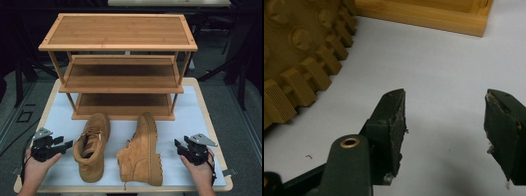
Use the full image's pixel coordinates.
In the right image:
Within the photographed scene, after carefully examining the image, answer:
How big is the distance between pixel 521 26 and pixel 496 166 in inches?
5.72

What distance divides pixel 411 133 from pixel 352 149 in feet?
0.263

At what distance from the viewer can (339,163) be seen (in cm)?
6.1

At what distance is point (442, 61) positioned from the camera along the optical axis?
179mm

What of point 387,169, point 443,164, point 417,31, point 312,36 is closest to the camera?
point 387,169

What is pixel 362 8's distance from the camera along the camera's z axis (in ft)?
0.756

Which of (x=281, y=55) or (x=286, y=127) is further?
(x=286, y=127)

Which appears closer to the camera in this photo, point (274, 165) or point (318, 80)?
point (274, 165)

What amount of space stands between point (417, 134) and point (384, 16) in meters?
0.139

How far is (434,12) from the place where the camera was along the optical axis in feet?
0.669

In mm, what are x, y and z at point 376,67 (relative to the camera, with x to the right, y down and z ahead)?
(-15, -26, 186)

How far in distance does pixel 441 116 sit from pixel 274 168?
0.109 meters

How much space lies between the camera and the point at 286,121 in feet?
0.542

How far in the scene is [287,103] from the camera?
0.147 m

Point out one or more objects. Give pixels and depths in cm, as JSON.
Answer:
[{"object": "tread", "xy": [265, 48], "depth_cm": 12.3}]

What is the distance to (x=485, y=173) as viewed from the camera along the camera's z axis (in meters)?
0.118

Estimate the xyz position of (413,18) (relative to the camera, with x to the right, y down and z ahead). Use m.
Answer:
(0.019, -0.078, 0.210)

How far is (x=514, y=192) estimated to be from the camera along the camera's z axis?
10.9 centimetres
